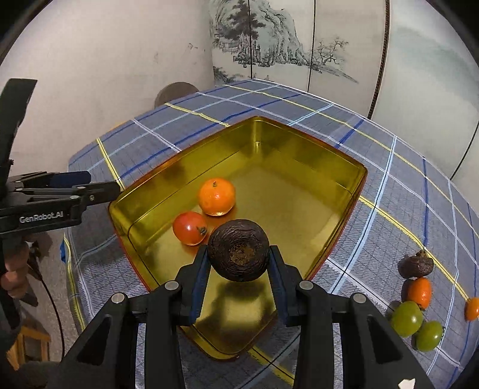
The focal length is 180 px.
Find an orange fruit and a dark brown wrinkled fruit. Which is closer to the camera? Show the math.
Orange fruit: pixel (217, 195), depth ≈ 17.8 cm
Dark brown wrinkled fruit: pixel (238, 246), depth ≈ 10.5 cm
Comparison: 10.5 < 17.8
Closer to the camera: dark brown wrinkled fruit
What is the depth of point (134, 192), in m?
0.171
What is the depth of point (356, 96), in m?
0.623
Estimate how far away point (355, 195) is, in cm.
17.6
